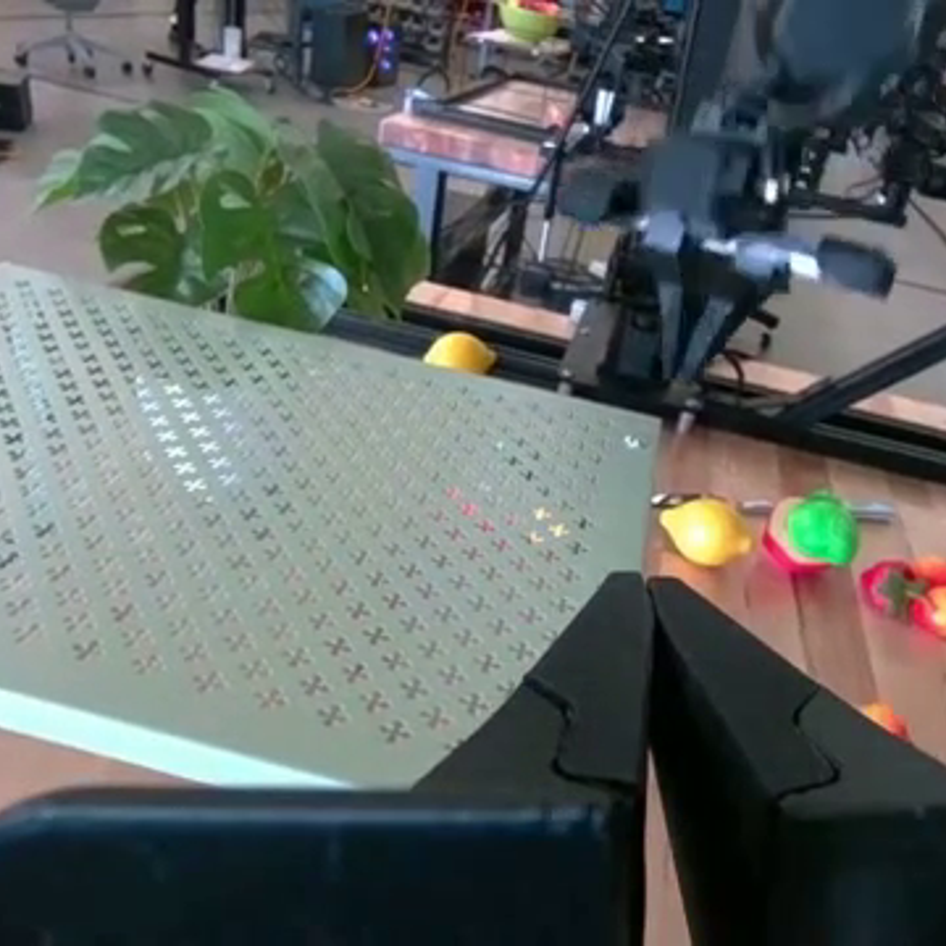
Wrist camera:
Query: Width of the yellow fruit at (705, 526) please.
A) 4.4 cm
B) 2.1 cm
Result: A
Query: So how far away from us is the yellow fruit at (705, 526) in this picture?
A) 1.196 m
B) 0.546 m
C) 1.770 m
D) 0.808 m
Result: B
